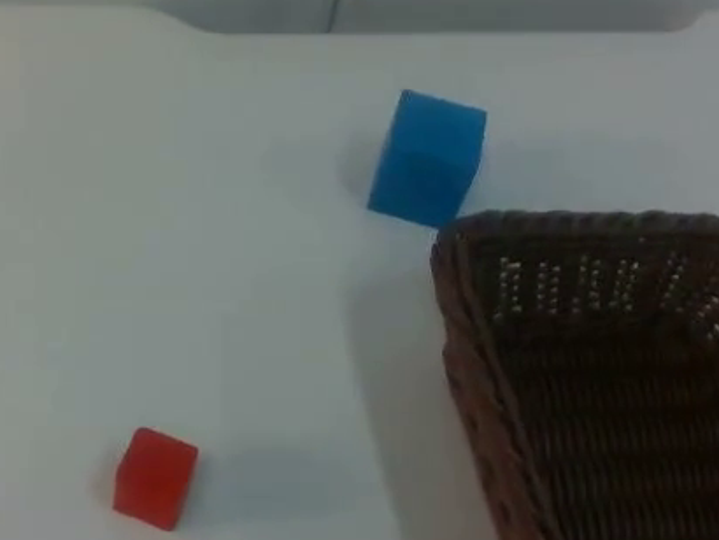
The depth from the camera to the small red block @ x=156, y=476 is 44.8 cm.
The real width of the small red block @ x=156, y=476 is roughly 3.2 cm.
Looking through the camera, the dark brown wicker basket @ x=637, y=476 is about 50.9 cm away.
